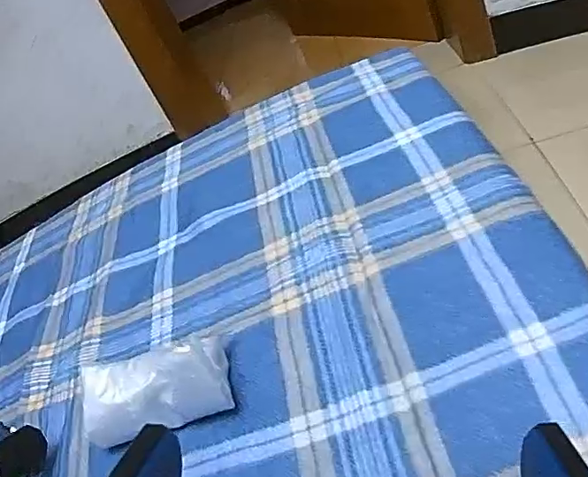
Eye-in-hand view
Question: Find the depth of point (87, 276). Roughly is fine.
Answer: about 34 cm

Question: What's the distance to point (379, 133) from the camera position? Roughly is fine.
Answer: about 31 cm

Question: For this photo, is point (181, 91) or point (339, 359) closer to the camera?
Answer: point (339, 359)

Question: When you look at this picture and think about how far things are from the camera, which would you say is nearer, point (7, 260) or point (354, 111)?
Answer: point (354, 111)

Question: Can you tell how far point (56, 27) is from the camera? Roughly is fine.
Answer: about 138 cm

